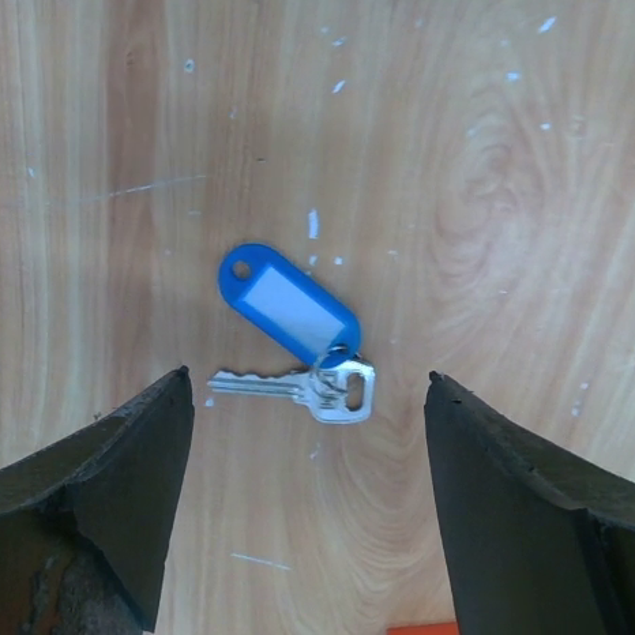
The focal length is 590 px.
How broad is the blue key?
Approximately 2.1 cm.
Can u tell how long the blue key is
Approximately 5.0 cm.
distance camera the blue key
Approximately 17.6 cm.
